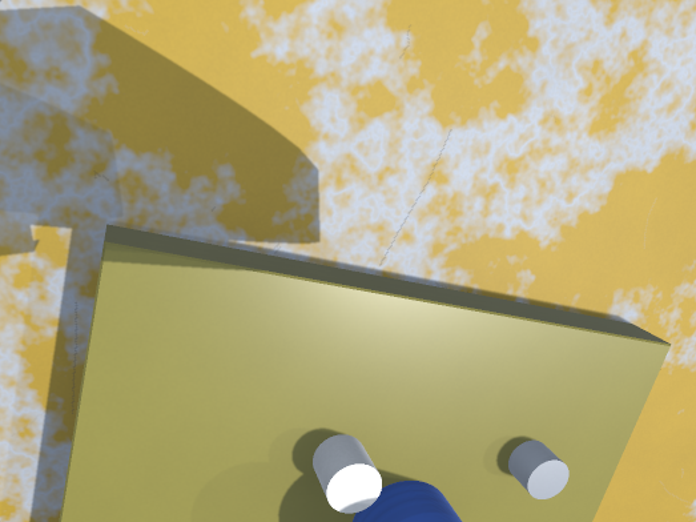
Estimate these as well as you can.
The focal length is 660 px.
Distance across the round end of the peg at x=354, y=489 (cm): 1.4
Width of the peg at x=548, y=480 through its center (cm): 1.2
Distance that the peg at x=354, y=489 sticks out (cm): 1.3
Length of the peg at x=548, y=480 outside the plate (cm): 1.0
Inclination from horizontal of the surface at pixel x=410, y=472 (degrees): 0
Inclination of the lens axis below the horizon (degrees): 66
